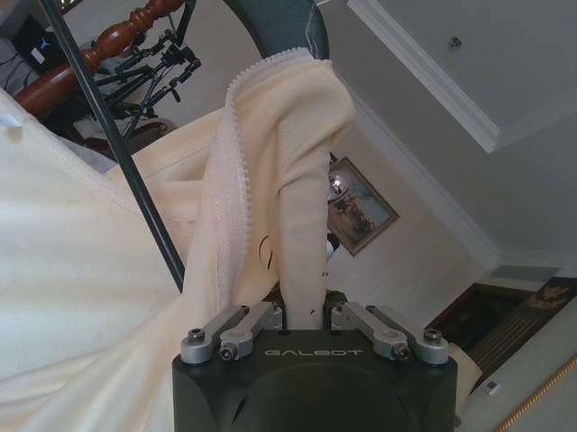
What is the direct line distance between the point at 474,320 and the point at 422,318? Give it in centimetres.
It's about 45.3 cm.
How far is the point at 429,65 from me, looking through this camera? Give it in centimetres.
254.2 cm.
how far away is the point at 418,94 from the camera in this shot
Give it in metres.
It's 2.748 m away.
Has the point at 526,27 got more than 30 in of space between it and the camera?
Yes
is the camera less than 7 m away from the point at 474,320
Yes
